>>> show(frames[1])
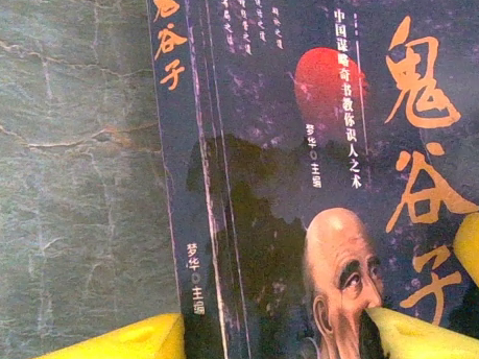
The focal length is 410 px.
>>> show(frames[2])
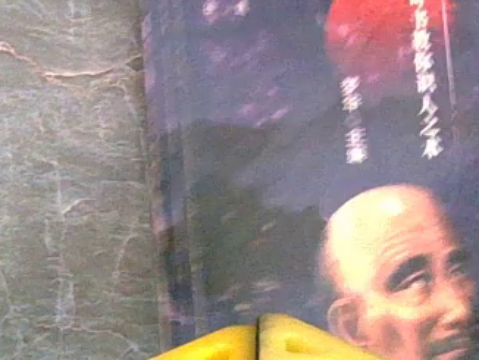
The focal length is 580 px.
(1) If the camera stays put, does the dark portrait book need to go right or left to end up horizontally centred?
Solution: left
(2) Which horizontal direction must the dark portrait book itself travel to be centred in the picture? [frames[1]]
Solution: left
